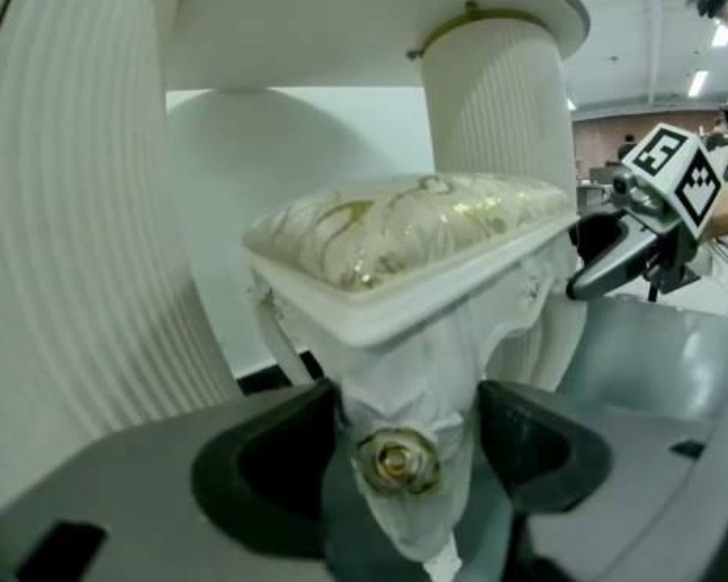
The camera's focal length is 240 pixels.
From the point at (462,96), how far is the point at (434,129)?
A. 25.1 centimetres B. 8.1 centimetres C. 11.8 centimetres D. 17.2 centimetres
B.

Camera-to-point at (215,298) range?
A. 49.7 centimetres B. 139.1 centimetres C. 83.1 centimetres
A.

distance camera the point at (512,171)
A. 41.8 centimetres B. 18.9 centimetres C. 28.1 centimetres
C.

